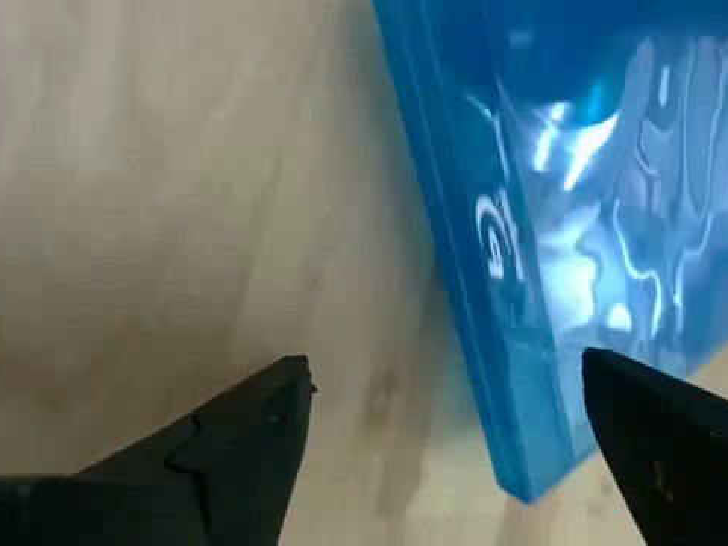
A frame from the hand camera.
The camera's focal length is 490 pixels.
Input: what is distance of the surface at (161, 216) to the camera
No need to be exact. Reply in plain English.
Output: From the viewpoint of this photo, the surface at (161, 216) is 10 centimeters away.
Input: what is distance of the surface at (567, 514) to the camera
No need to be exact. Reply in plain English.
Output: From the viewpoint of this photo, the surface at (567, 514) is 16 centimeters away.
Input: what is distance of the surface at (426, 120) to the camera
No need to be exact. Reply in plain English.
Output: From the viewpoint of this photo, the surface at (426, 120) is 11 centimeters away.
